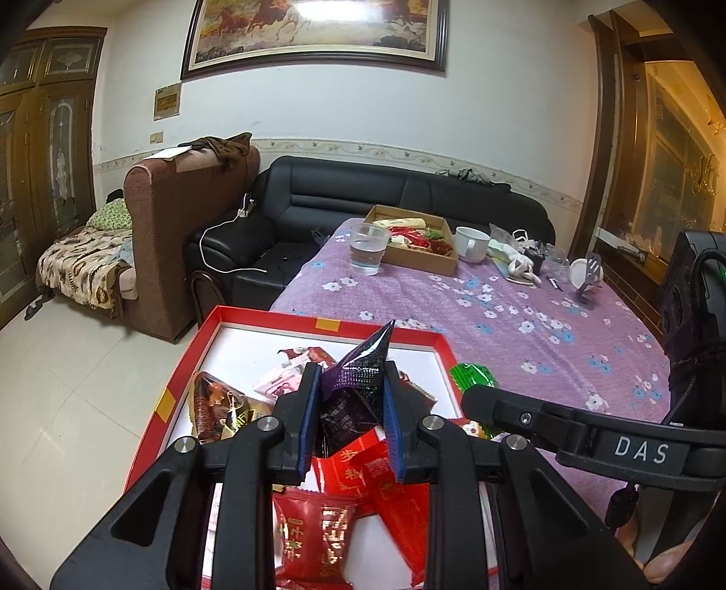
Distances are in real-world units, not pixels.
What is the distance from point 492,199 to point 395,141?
0.689 m

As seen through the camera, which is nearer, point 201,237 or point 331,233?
point 201,237

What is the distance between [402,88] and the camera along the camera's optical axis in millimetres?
1345

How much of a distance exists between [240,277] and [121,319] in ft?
2.952

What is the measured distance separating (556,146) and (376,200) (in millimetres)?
1364

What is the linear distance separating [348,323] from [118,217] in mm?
2296

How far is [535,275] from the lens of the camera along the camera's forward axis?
1.764 feet

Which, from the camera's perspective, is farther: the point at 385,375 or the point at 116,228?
the point at 116,228

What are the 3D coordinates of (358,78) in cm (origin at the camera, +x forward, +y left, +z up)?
(134.6, -6.2, 136.6)

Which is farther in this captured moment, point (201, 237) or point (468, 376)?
point (201, 237)

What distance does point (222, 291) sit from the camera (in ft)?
3.958

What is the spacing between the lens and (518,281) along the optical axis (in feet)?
1.756

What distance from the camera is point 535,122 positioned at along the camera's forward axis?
126.8cm

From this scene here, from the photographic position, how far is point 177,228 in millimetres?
1069

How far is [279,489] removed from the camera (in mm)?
140

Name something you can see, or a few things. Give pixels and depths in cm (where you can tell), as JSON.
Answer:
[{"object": "small fan", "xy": [590, 277]}, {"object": "crumpled dark purple packet", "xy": [359, 386], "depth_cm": 10.1}, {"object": "mug", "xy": [472, 243], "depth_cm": 54.7}]

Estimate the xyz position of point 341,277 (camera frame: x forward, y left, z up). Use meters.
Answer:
(0.438, 0.011, 0.032)

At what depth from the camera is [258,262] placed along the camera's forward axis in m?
1.264
